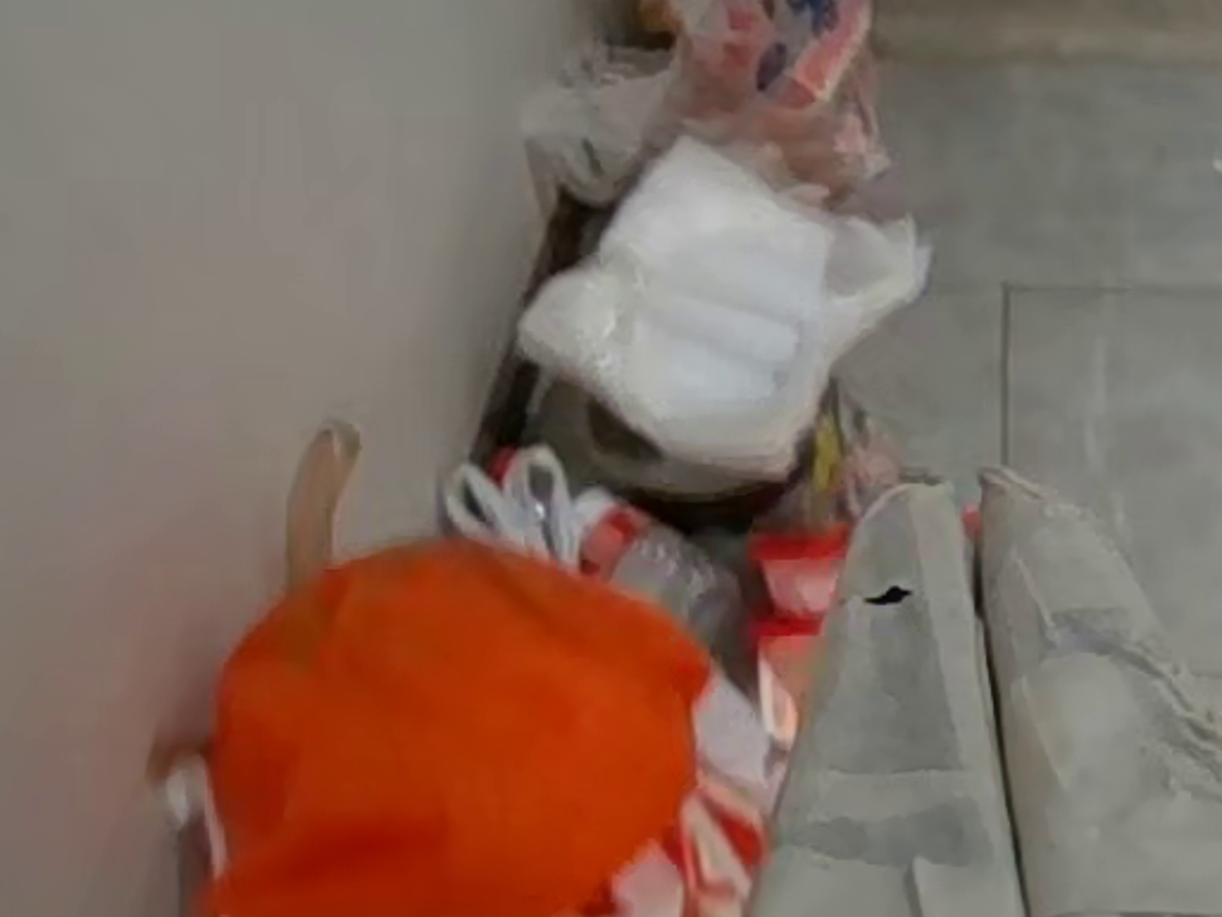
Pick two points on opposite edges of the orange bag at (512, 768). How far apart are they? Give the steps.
True size ≈ 19.0 cm
Endpoints: (216, 731), (688, 790)
Size in pixels = sqrt((688 - 216)^2 + (790 - 731)^2) = 476 px
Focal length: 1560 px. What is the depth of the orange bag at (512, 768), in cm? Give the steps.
Distance from the camera = focal length * true size / size in pixels = 1560 * 19.0 / 476 = 62.3 cm
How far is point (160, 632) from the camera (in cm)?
65.3
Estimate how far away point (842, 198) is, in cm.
134.8
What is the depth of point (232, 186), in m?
0.704
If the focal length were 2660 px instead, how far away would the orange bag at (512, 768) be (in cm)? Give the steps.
Distance from the camera = focal length * true size / size in pixels = 2660 * 19.0 / 476 = 106.2 cm
